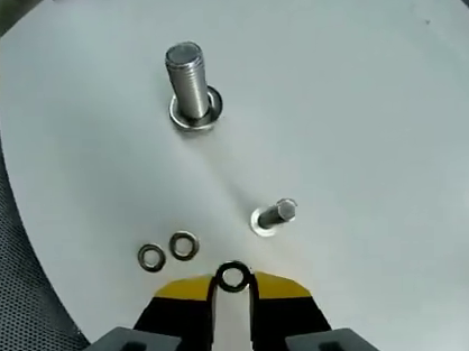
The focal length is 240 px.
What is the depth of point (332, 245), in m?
0.144
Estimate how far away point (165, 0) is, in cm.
21.5
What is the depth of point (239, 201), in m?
0.153
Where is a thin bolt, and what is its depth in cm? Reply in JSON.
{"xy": [184, 57], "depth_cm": 10.5}
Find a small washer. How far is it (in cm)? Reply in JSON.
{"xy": [181, 234], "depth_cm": 14.8}
